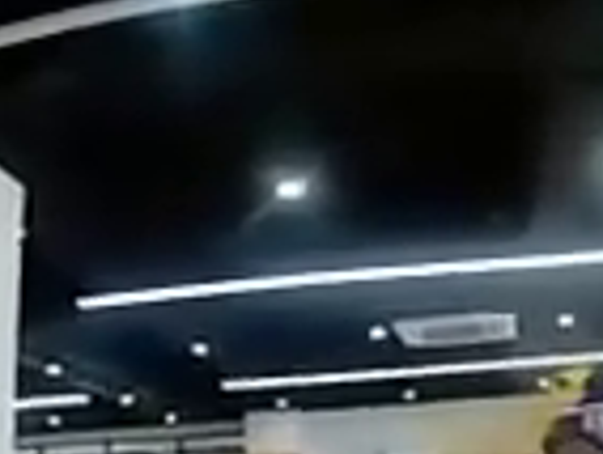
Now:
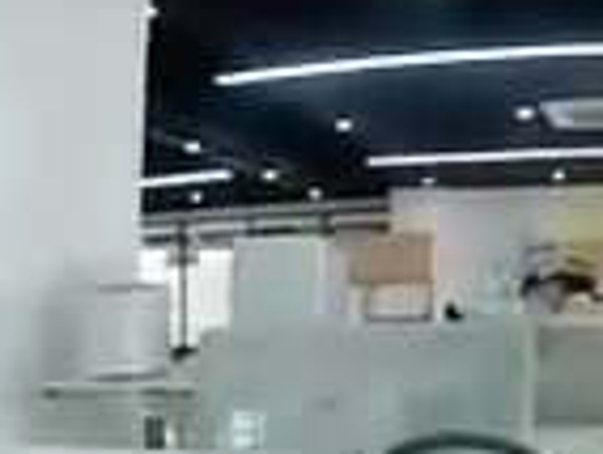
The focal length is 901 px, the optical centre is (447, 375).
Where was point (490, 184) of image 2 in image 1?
[343, 405]
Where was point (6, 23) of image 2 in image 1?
out of view
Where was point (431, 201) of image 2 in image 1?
[285, 424]
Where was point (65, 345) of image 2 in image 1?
out of view
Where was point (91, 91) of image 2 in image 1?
out of view
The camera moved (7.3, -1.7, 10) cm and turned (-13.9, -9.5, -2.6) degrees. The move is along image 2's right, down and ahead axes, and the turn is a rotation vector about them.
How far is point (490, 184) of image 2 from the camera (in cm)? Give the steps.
In image 1: (343, 405)
Lens distortion: small
Corrected for the turn = (343, 405) rotated by (13.9, 9.5, 2.6) degrees = (497, 182)
Parallax in x = 497 - 490 = 7 px, too small to triangulate
Depth by eye ≈ 559.6 cm
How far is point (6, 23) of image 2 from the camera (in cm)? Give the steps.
In image 1: out of view, so can't triangulate
Depth by eye ≈ 264.0 cm
